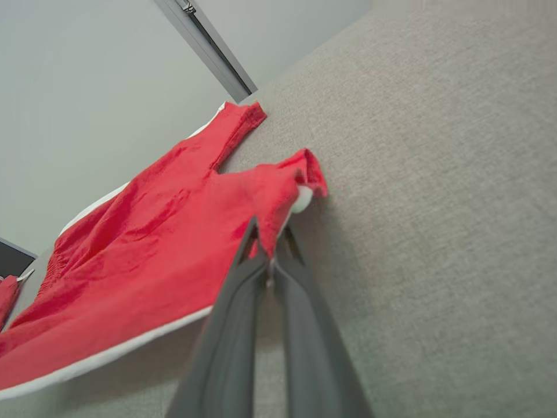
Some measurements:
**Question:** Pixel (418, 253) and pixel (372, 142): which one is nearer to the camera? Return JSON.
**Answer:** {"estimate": "pixel (418, 253)"}

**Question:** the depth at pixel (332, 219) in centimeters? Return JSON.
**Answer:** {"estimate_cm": 16.9}

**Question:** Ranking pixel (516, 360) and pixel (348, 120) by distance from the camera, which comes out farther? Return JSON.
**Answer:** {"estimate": "pixel (348, 120)"}

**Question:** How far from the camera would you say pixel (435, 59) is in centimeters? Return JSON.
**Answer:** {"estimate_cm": 20.2}

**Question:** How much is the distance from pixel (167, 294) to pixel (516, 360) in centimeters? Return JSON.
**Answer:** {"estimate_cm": 15.3}

